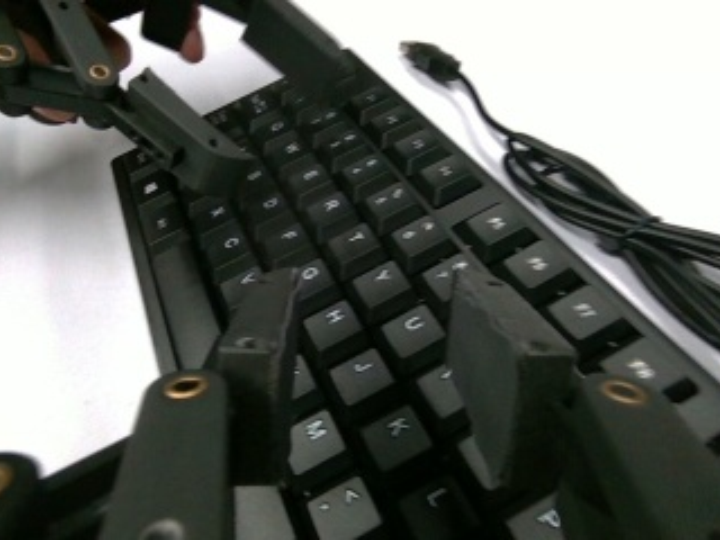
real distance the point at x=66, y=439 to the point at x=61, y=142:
18 centimetres.
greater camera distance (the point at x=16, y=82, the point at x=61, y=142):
The point at x=61, y=142.
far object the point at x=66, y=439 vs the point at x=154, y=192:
The point at x=154, y=192.
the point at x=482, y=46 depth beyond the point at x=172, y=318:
10 centimetres.
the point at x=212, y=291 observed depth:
17 centimetres.
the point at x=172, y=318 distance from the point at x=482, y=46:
21 centimetres.
